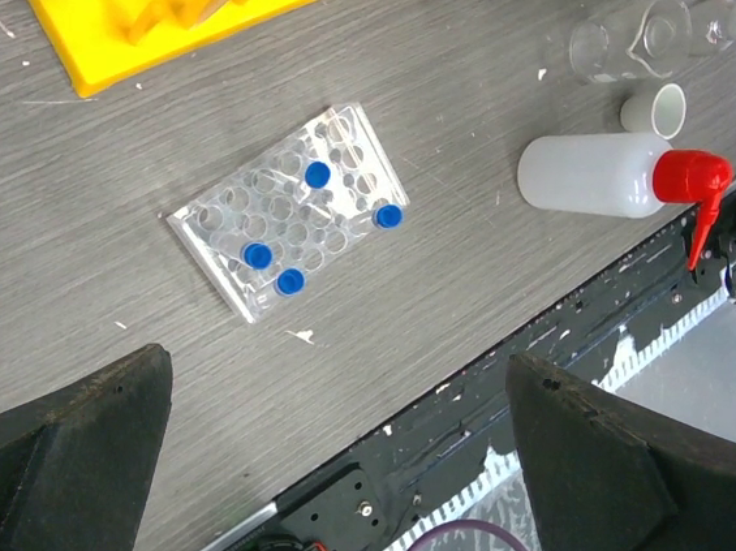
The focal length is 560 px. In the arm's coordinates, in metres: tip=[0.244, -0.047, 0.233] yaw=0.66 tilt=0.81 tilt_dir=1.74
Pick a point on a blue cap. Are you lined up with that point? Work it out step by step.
Blue cap: at (291, 280)
Going straight down, the gripper lands at: (179, 258)
Gap right in the image ≈ 0.042 m
Gap up in the image ≈ -0.005 m
Image right, in the arm's axes = (cos(yaw), sin(yaw)) = (cos(0.66), sin(0.66)) = (0.790, 0.613)
Image up, in the arm's axes = (-sin(yaw), cos(yaw)) = (-0.613, 0.790)
Move = gap right × image right + gap up × image up = 0.042 × (0.790, 0.613) + (-0.005) × (-0.613, 0.790) = (0.036, 0.022) m
Goal = tip + move = (0.244, -0.047) + (0.036, 0.022) = (0.280, -0.025) m
Distance to move = √(0.036² + 0.022²) = 0.042 m
Lined up (within 0.02 m)? 0.042 ≥ 0.02, so no
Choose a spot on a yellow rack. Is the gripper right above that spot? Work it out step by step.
Yellow rack: at (125, 20)
Going straight down, the gripper lands at: (179, 258)
Gap right in the image ≈ -0.025 m
Gap up in the image ≈ 0.129 m
Image right, in the arm's axes = (cos(yaw), sin(yaw)) = (cos(0.66), sin(0.66)) = (0.790, 0.613)
Image up, in the arm's axes = (-sin(yaw), cos(yaw)) = (-0.613, 0.790)
Move = gap right × image right + gap up × image up = -0.025 × (0.790, 0.613) + 0.129 × (-0.613, 0.790) = (-0.099, 0.087) m
Goal = tip + move = (0.244, -0.047) + (-0.099, 0.087) = (0.145, 0.040) m
Distance to move = √((-0.099)² + 0.087²) = 0.132 m
Lined up (within 0.02 m)? 0.132 ≥ 0.02, so no
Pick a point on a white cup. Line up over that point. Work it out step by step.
White cup: at (655, 111)
Going straight down, the gripper lands at: (179, 258)
Gap right in the image ≈ 0.385 m
Gap up in the image ≈ 0.105 m
Image right, in the arm's axes = (cos(yaw), sin(yaw)) = (cos(0.66), sin(0.66)) = (0.790, 0.613)
Image up, in the arm's axes = (-sin(yaw), cos(yaw)) = (-0.613, 0.790)
Move = gap right × image right + gap up × image up = 0.385 × (0.790, 0.613) + 0.105 × (-0.613, 0.790) = (0.240, 0.319) m
Goal = tip + move = (0.244, -0.047) + (0.240, 0.319) = (0.484, 0.272) m
Distance to move = √(0.240² + 0.319²) = 0.399 m
Lined up before moving (within 0.02 m)? 0.399 ≥ 0.02, so no
